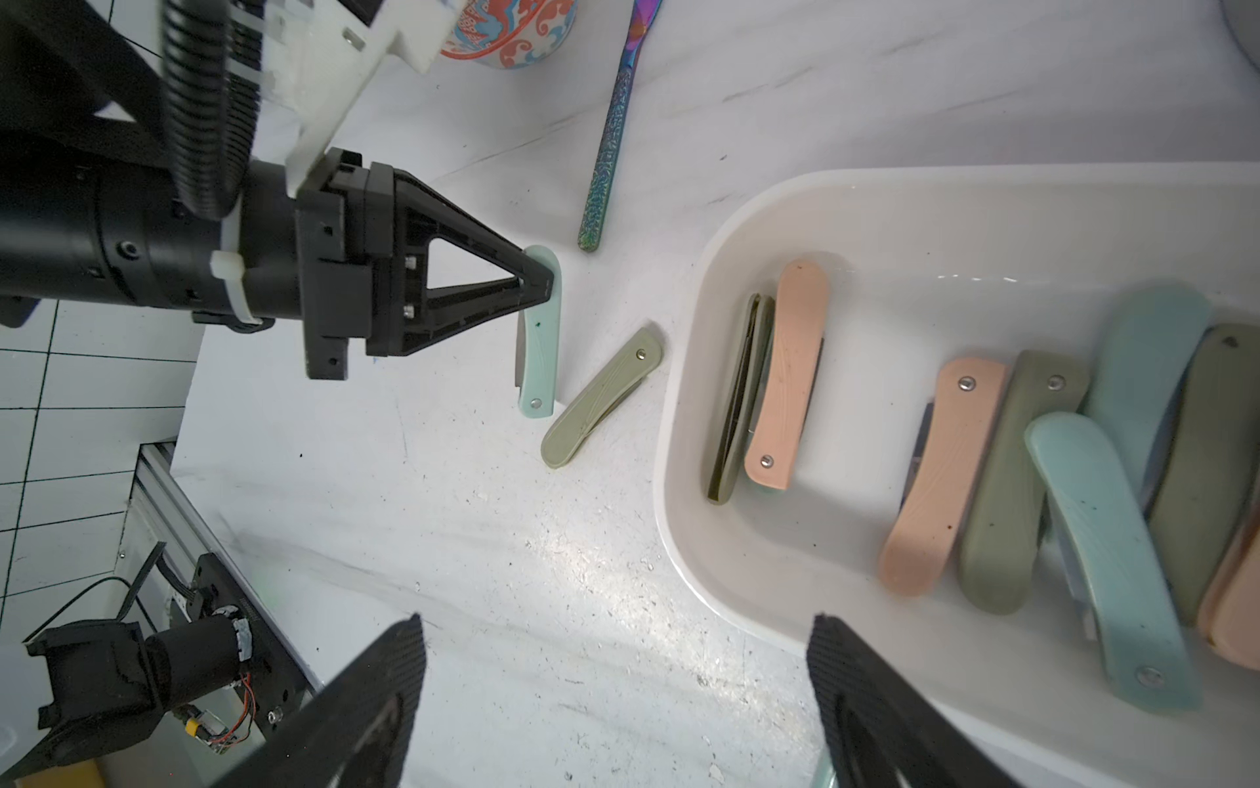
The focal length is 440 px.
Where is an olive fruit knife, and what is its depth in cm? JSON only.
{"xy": [604, 400], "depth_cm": 26.2}
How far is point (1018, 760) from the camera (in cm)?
18.2
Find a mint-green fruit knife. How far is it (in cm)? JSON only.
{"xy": [539, 341], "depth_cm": 25.2}
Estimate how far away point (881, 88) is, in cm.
21.6
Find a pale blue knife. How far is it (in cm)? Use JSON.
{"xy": [1112, 560], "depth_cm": 15.8}
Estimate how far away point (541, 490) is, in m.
0.289
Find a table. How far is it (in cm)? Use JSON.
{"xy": [478, 580], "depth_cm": 31.0}
